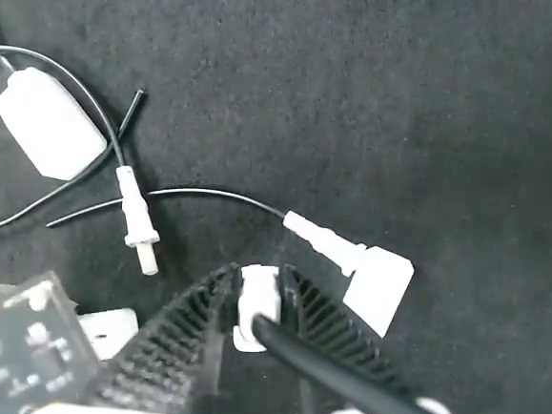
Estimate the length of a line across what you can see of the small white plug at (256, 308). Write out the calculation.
Real span ≈ 1.2 cm
Opposite edges: (238, 306), (280, 312)
Apparent span = √((280 - 238)² + (312 - 306)²) = 42 px
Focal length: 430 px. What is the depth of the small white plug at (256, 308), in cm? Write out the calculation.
Depth = focal length × real span / apparent span = 430 × 1.2 / 42 = 12.3 cm
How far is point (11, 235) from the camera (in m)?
0.231
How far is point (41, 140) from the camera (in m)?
0.206
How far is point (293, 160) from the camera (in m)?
0.203
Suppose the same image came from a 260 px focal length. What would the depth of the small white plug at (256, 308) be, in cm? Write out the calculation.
Depth = focal length × real span / apparent span = 260 × 1.2 / 42 = 7.4 cm
